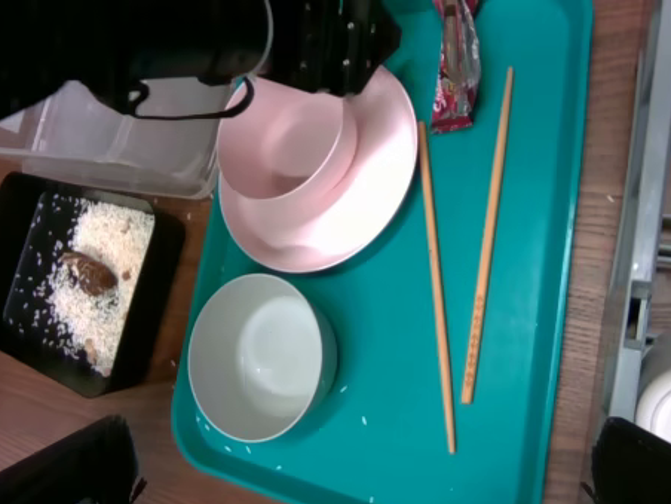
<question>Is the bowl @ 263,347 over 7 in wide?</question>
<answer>No.</answer>
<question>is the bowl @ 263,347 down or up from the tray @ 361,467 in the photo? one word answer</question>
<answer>up</answer>
